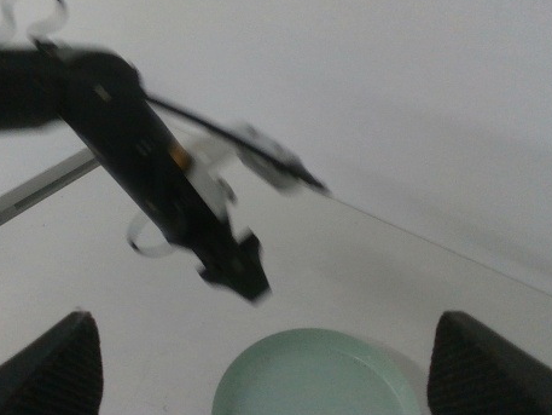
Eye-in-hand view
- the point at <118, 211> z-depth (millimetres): 738
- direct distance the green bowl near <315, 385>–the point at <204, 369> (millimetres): 113
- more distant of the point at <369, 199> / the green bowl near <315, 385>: point at <369, 199>
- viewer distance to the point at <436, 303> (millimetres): 613
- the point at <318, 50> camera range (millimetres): 629
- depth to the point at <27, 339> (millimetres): 583
